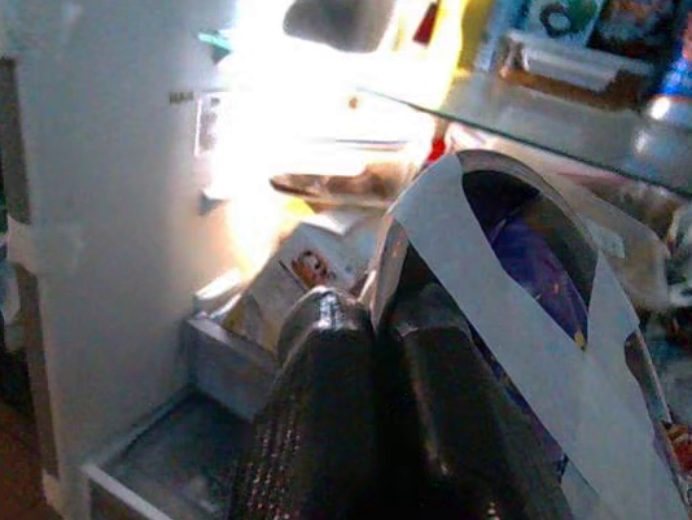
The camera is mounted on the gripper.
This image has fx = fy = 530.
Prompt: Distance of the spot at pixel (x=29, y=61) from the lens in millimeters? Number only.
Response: 294

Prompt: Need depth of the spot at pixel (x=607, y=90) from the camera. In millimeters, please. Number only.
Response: 483

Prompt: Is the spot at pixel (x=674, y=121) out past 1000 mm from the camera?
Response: No

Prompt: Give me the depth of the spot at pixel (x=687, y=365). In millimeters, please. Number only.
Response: 355

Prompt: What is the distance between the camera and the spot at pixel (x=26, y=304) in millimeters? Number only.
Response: 378

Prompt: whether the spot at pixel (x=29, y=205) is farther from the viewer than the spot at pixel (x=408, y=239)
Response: Yes

